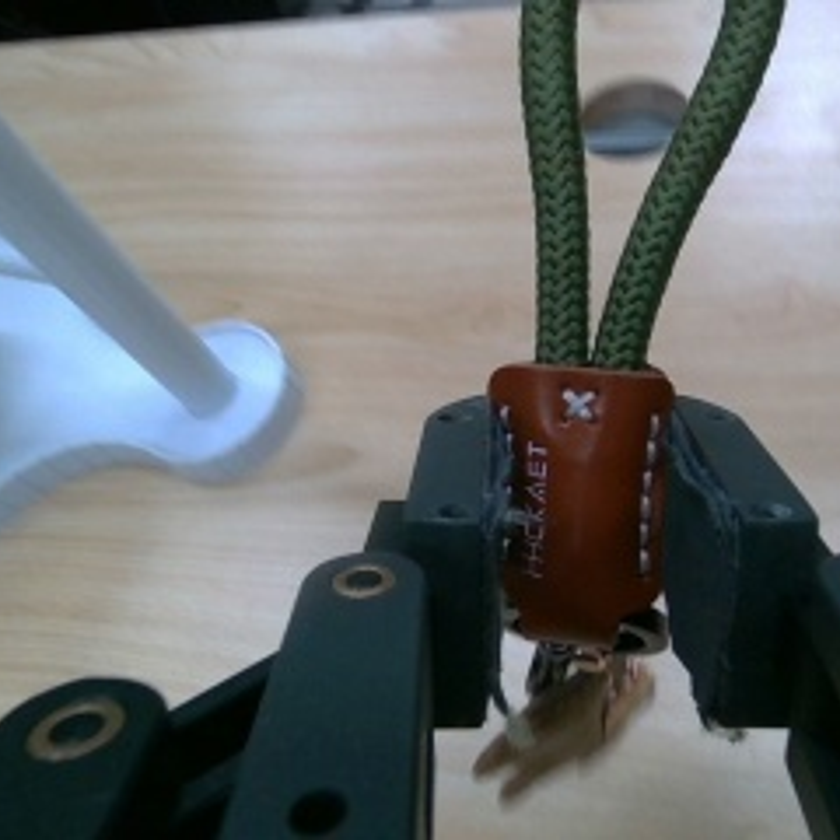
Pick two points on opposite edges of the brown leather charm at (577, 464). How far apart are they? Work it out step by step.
Actual size ~ 3.0 cm
Opposite edges: (567, 641), (583, 368)
Size in the image = sqrt((583 - 567)**2 + (641 - 368)**2) = 273 px
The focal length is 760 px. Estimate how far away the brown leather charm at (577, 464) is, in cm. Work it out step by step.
Depth = focal length * actual size / size in the image = 760 * 3.0 / 273 = 8.4 cm
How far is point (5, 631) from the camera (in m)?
0.253
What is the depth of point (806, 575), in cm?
7.0
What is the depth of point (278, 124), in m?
0.358
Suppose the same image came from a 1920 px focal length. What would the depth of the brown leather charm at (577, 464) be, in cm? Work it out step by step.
Depth = focal length * actual size / size in the image = 1920 * 3.0 / 273 = 21.1 cm
